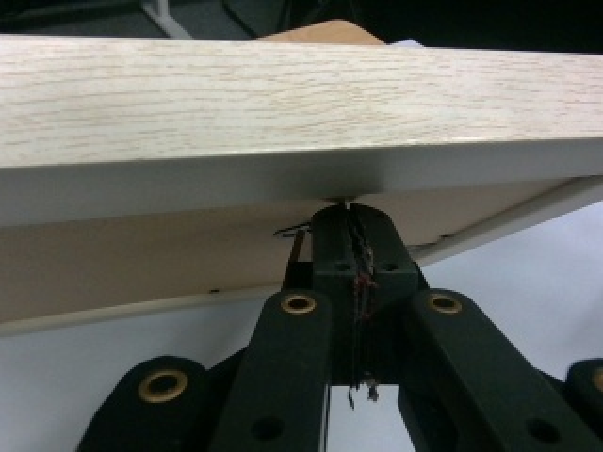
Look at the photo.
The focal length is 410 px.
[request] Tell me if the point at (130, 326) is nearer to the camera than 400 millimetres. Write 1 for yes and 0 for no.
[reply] 1
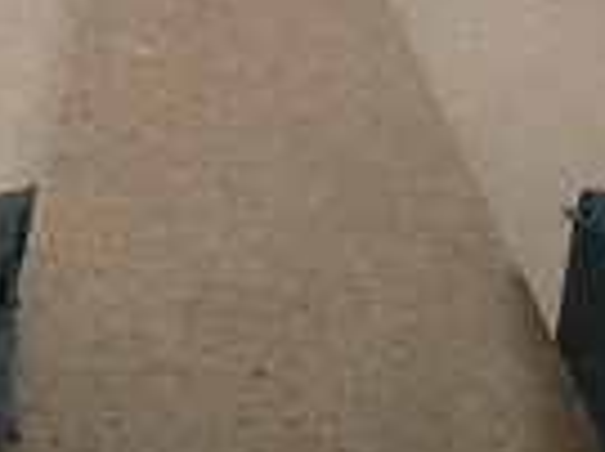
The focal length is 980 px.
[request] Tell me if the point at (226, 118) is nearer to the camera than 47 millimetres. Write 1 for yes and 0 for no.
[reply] 0
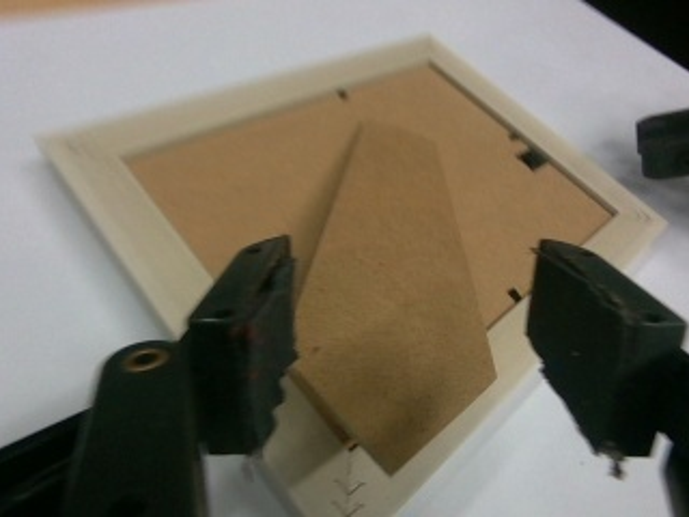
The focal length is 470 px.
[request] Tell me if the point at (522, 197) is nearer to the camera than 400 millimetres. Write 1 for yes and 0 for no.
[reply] 1
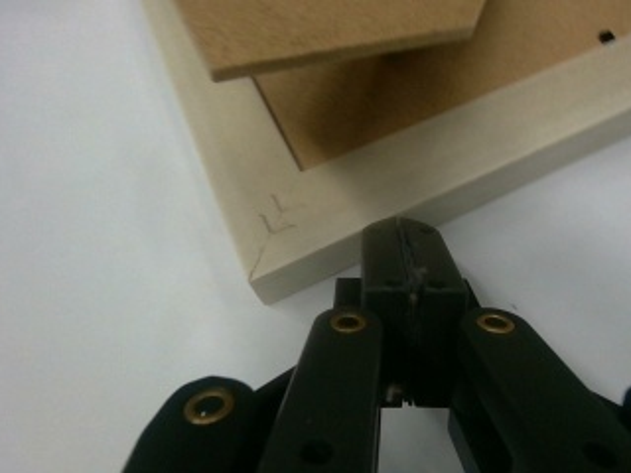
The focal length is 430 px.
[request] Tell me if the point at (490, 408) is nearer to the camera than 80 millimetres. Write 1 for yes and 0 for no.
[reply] 1
